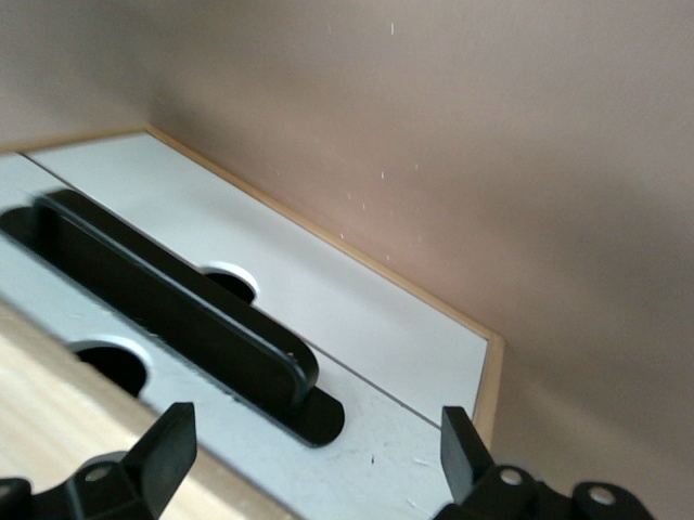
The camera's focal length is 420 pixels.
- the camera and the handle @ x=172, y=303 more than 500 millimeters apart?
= No.
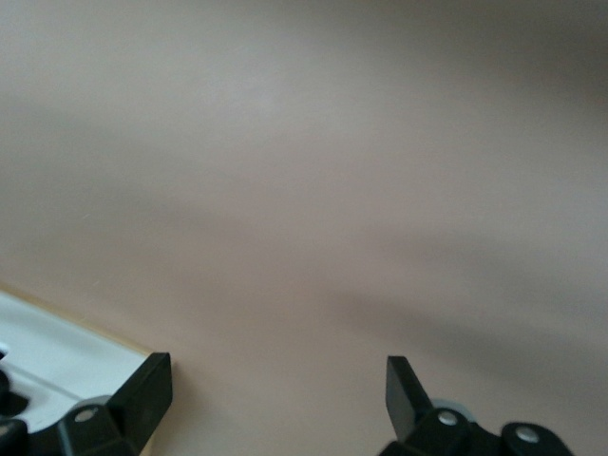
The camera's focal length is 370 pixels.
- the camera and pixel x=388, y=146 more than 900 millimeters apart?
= No.
